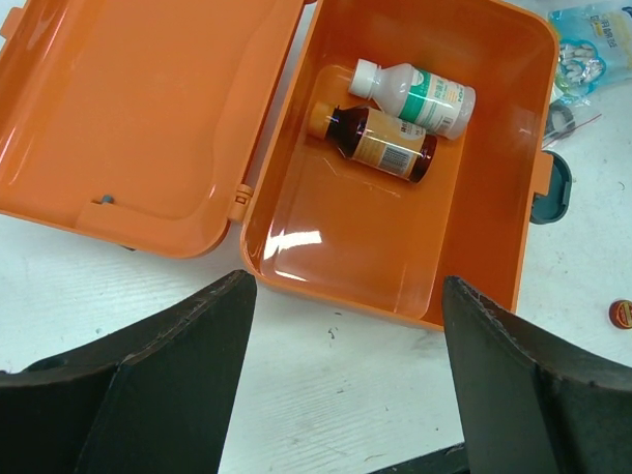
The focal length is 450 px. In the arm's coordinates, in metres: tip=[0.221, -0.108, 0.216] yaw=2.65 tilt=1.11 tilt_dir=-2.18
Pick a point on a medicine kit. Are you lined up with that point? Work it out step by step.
Medicine kit: at (360, 236)
Going straight down, the gripper lands at: (295, 306)
Offset right in the image ~ 0.050 m
Offset up in the image ~ 0.057 m
Image right, in the arm's axes = (cos(yaw), sin(yaw)) = (cos(2.65), sin(2.65)) = (-0.882, 0.472)
Image up, in the arm's axes = (-sin(yaw), cos(yaw)) = (-0.472, -0.882)
Move = offset right * image right + offset up * image up = 0.050 * (-0.882, 0.472) + 0.057 * (-0.472, -0.882) = (-0.071, -0.027) m
Target = tip + move = (0.221, -0.108) + (-0.071, -0.027) = (0.150, -0.135) m
Length of the move = sqrt((-0.071)**2 + (-0.027)**2) = 0.076 m
Lined up (within 0.02 m)? 0.076 >= 0.02, so no
